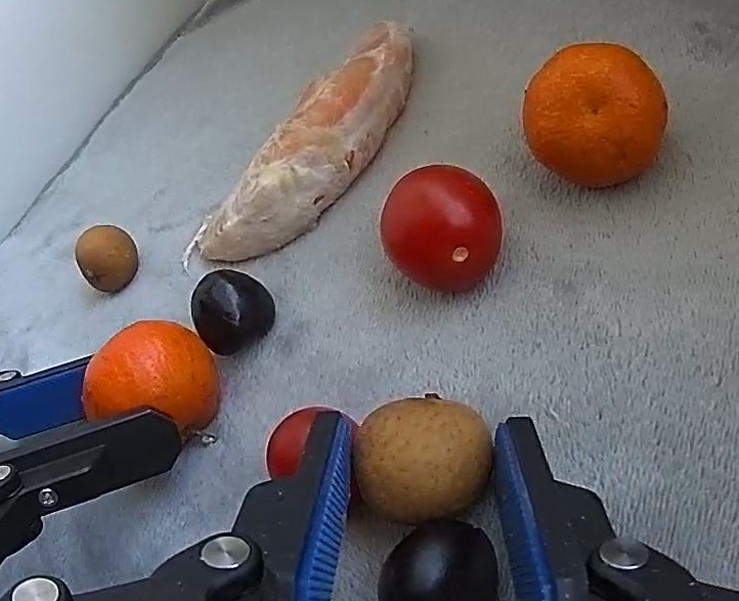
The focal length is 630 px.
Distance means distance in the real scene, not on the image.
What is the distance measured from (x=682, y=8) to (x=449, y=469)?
162mm

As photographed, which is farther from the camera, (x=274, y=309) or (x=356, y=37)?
(x=356, y=37)

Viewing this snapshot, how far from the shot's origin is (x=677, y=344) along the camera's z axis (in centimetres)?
12.3

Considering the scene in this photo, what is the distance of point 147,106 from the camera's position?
0.314 metres

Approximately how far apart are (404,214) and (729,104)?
0.310 feet

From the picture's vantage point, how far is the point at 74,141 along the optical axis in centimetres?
34.2

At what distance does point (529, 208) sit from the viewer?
0.161m

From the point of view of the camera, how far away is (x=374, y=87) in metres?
0.194

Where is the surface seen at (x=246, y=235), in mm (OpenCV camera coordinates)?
(-39, -20, 198)

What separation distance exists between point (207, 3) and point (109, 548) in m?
0.303

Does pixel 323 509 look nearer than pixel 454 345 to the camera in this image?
Yes

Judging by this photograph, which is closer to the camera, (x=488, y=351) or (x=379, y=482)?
(x=379, y=482)

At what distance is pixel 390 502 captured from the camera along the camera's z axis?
11.8 centimetres

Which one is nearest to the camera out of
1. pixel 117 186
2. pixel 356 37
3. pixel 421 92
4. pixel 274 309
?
pixel 274 309

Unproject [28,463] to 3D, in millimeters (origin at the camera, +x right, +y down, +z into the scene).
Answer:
(-84, 40, 135)

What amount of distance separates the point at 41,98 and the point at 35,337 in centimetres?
15.8

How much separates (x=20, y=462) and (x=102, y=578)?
0.049 meters

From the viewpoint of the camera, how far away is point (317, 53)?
10.04 inches

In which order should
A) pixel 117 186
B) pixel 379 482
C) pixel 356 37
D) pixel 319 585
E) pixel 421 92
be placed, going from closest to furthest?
1. pixel 319 585
2. pixel 379 482
3. pixel 421 92
4. pixel 356 37
5. pixel 117 186

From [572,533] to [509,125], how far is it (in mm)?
131

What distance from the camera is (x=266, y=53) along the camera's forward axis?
0.277 metres

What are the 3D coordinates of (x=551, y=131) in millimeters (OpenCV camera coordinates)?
(43, -40, 142)

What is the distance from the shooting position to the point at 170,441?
153mm
